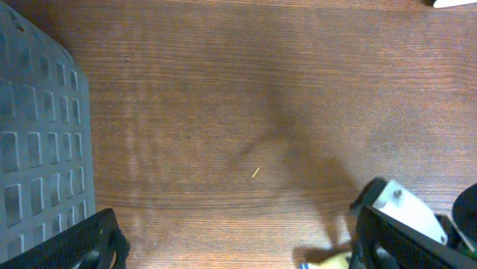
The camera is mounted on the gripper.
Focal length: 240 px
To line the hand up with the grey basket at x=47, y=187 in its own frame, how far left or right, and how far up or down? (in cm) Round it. Left: 17 cm; down: 7 cm.
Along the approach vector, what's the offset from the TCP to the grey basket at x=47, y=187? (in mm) Around 102 mm.
